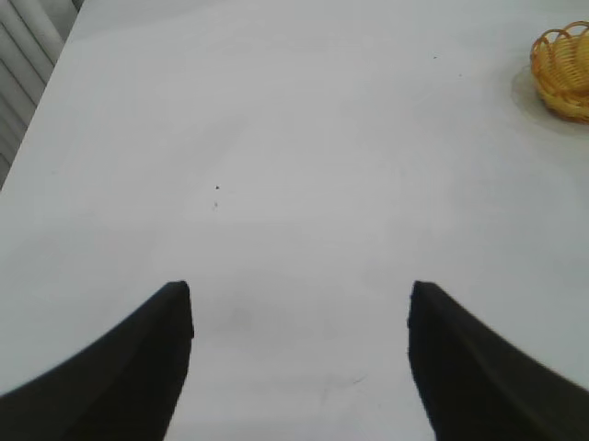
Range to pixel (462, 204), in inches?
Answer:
About 16.3 inches
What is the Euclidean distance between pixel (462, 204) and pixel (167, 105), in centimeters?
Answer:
About 31.5 centimeters
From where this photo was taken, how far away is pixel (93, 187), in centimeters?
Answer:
About 44.3 centimeters
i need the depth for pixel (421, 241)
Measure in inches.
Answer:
About 15.5 inches
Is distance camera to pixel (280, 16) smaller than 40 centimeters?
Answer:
No
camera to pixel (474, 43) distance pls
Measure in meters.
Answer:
About 0.548 meters
